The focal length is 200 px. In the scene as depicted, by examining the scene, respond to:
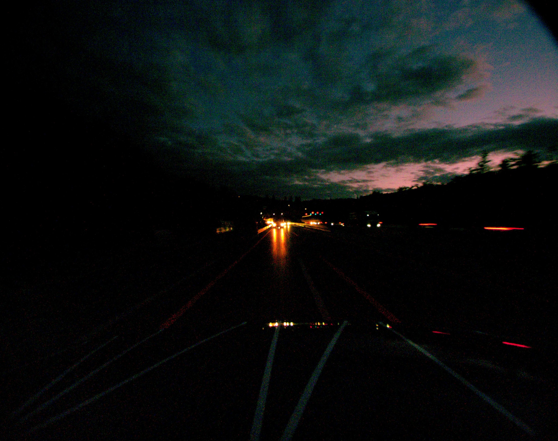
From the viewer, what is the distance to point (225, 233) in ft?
100

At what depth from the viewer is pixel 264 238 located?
61.9ft

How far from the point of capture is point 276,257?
909cm

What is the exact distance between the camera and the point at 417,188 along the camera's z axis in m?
68.9

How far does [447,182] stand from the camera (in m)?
57.2

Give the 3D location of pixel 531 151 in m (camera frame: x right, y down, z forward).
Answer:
(47.18, -13.45, 36.82)

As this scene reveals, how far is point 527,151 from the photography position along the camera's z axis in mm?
36925

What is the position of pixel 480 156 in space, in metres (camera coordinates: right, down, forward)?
(45.39, -15.01, 44.31)

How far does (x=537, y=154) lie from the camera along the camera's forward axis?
34155 mm

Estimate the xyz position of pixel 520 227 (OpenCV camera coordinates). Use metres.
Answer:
(21.45, 0.40, 17.52)

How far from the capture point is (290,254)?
32.2ft

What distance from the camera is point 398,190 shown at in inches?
2838

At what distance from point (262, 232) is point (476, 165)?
177ft

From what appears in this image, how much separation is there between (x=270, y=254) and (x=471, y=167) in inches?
2432

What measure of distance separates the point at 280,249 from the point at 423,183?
70658mm
